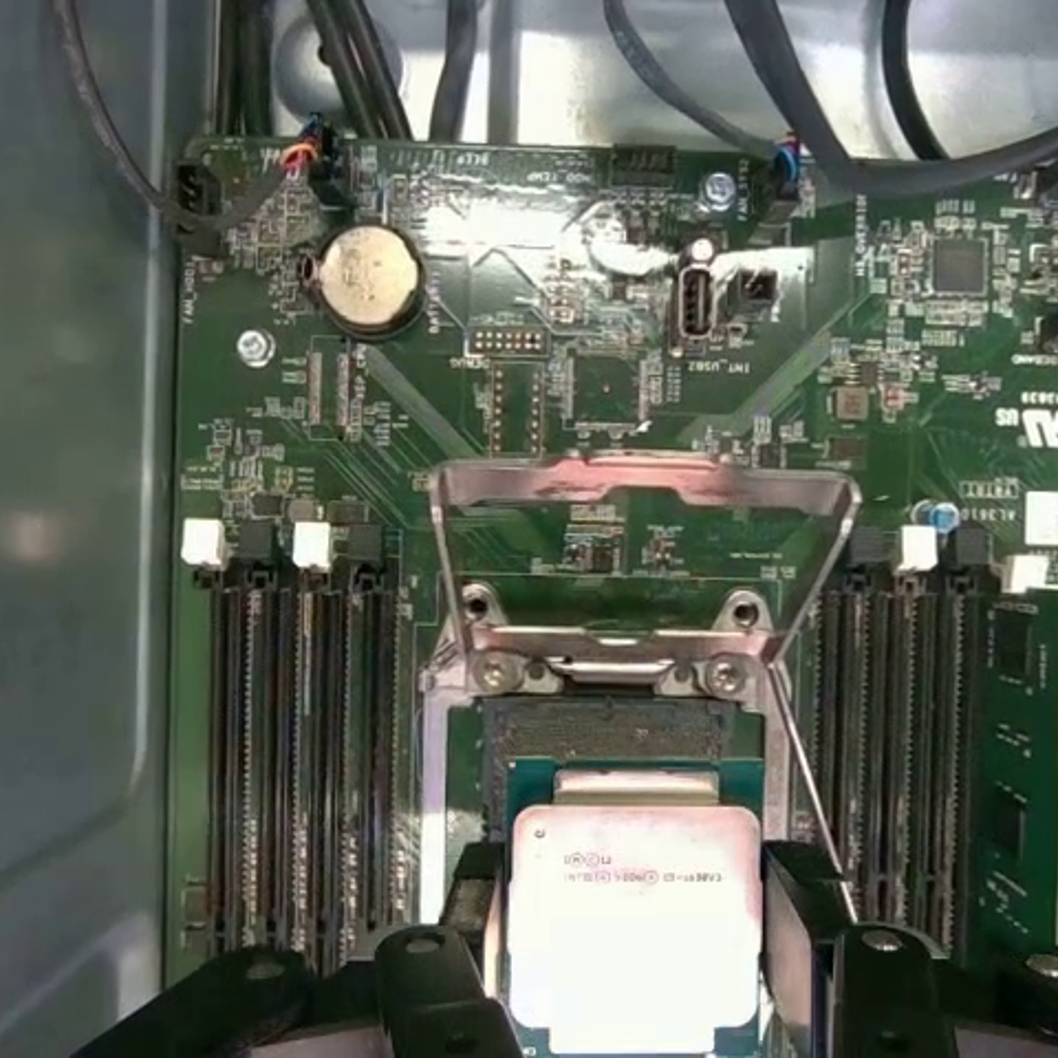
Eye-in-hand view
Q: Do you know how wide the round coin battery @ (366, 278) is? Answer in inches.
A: 0.9 inches
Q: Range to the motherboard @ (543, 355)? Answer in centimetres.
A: Approximately 18.4 centimetres.
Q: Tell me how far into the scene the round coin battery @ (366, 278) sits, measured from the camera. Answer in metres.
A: Somewhere near 0.177 metres.
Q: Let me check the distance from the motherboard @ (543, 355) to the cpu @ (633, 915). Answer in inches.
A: About 4.3 inches apart.
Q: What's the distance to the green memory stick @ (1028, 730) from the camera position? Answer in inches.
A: Around 6.5 inches.
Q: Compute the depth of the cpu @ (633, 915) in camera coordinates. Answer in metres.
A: Maybe 0.145 metres.
